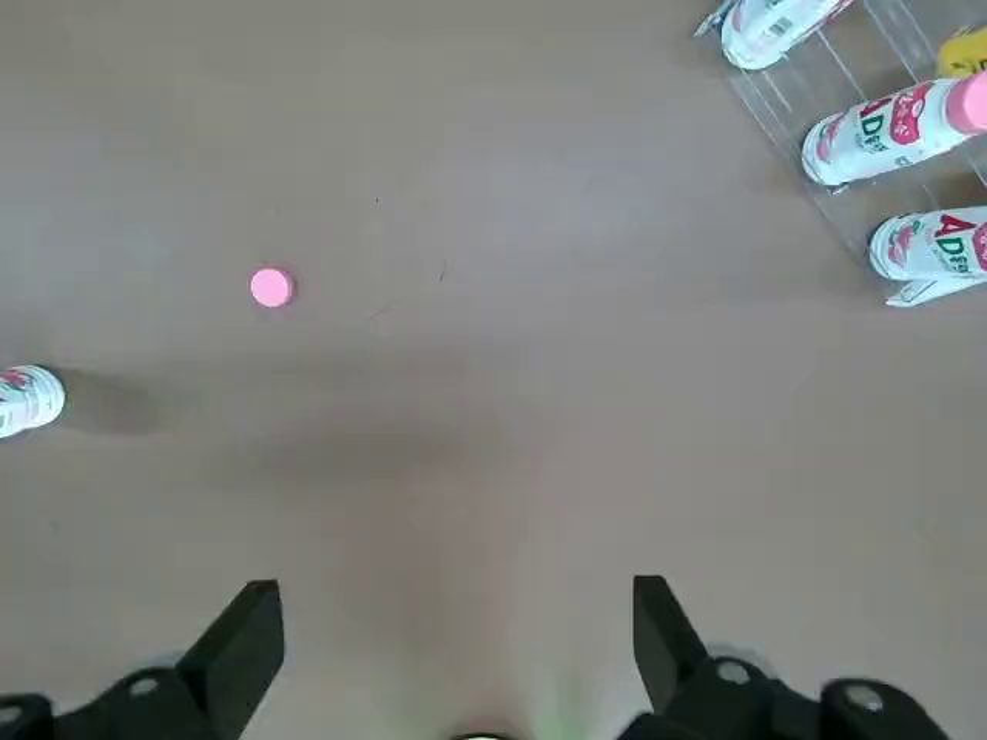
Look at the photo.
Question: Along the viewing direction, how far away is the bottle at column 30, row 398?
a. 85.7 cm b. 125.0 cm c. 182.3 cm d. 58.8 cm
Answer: d

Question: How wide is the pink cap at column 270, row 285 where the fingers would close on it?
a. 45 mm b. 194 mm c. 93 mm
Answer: a

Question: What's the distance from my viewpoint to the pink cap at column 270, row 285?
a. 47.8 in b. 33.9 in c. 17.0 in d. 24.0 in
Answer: d

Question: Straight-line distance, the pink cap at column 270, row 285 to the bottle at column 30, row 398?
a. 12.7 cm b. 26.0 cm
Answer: b

